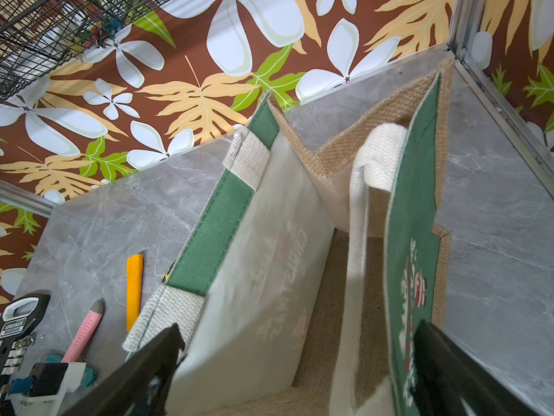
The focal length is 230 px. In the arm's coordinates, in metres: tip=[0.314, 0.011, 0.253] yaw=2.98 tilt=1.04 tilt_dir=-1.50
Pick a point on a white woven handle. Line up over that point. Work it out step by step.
White woven handle: pixel (377, 157)
Going straight down, the gripper lands at: (362, 351)
Offset right in the image ≈ 0.046 m
Offset up in the image ≈ 0.080 m
Image right, in the arm's axes = (cos(yaw), sin(yaw)) = (cos(2.98), sin(2.98)) = (-0.987, 0.161)
Image up, in the arm's axes = (-sin(yaw), cos(yaw)) = (-0.161, -0.987)
Move = offset right × image right + offset up × image up = 0.046 × (-0.987, 0.161) + 0.080 × (-0.161, -0.987) = (-0.058, -0.072) m
Target = tip + move = (0.314, 0.011) + (-0.058, -0.072) = (0.256, -0.061) m
Distance to move = √((-0.058)² + (-0.072)²) = 0.092 m
Lined up already (within 0.02 m)? 0.092 ≥ 0.02, so no
